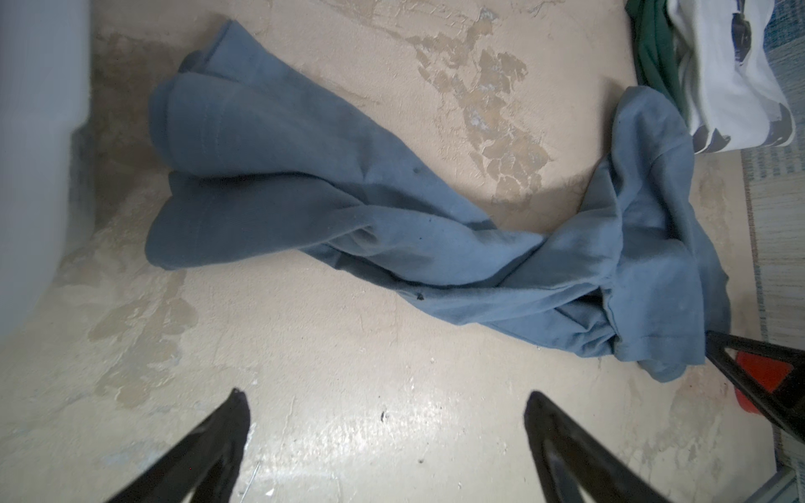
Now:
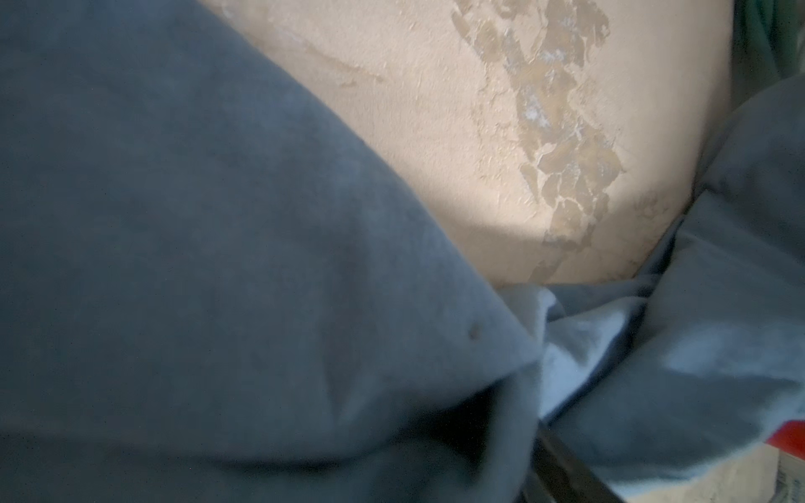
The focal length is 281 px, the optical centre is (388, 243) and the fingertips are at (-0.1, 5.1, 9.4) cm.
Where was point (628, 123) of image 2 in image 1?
[550, 128]
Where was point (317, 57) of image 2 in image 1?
[344, 93]
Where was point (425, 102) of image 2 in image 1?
[404, 115]
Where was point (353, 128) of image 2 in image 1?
[365, 115]
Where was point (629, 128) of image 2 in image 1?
[551, 131]
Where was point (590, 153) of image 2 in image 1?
[522, 147]
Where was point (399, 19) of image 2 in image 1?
[388, 72]
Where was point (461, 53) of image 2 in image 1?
[425, 88]
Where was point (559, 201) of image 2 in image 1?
[501, 177]
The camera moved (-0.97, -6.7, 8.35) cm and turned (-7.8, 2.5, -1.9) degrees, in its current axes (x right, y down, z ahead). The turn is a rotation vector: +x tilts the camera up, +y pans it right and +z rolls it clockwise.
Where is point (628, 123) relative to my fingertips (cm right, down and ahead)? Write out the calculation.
Same point in image 1: (550, 128)
Lens distortion: small
Corrected for the turn = (550, 128) rotated by (7.8, -2.5, 1.9) degrees = (549, 90)
Disparity in x = 549 − 628 = -79 px
Pixels from centre = 549 − 388 = 161 px
Depth = (focal length × move right − pixels from centre × move ahead) / disparity = (281 × (-0.97) − 161 × 8.35) / (-79) = (-272.57 − 1344.35) / (-79) = -1616.92 / (-79) = 20.5 cm
Right of the camera ≈ 17.6 cm
Down from the camera ≈ -8.2 cm
Offset = (right, down, depth) − fingertips = (17.6, -8.2, 20.5) − (-0.1, 5.1, 9.4) = (17.7, -13.3, 11.1) cm
Between the fingers? no
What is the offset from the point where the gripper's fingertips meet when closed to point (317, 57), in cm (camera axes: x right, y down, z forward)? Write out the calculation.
Same point in image 1: (344, 93)
Lens distortion: small, but non-square pixels can throw off triangulation
Depth by eye ≈ 11.2 cm
Right of the camera ≈ -2.8 cm
Down from the camera ≈ -6.9 cm
Offset = (right, down, depth) − fingertips = (-2.8, -6.9, 11.2) − (-0.1, 5.1, 9.4) = (-2.7, -12.0, 1.8) cm
Between the fingers? no
